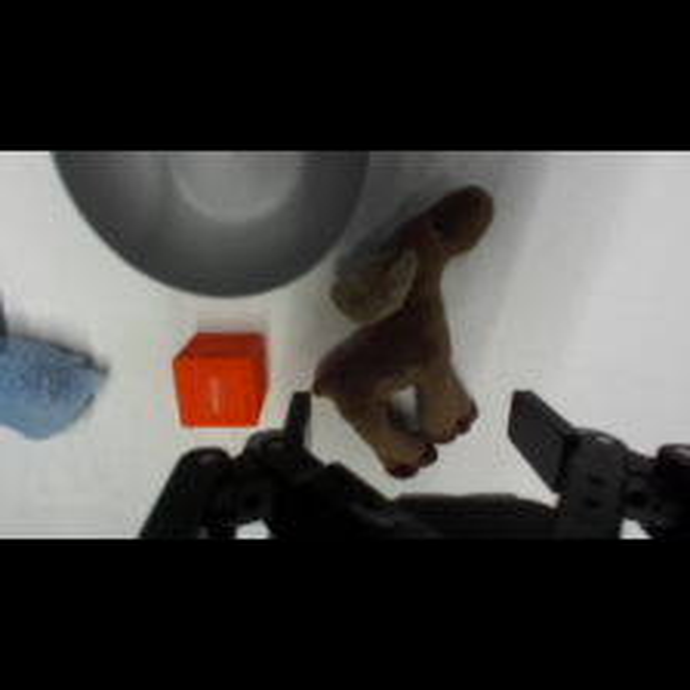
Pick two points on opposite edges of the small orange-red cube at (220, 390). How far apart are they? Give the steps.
True size ≈ 7.1 cm
Endpoints: (220, 334), (220, 426)
Size in pixels = 426 - 334 = 92 px
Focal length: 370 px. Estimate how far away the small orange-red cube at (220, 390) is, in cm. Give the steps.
Depth = focal length · true size / size in pixels = 370 · 7.1 / 92 = 28.6 cm
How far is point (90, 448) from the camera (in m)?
0.34
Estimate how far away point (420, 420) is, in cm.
28.8
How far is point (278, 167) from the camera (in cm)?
25.7
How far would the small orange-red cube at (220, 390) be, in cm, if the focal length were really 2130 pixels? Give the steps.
Depth = focal length · true size / size in pixels = 2130 · 7.1 / 92 = 164.4 cm
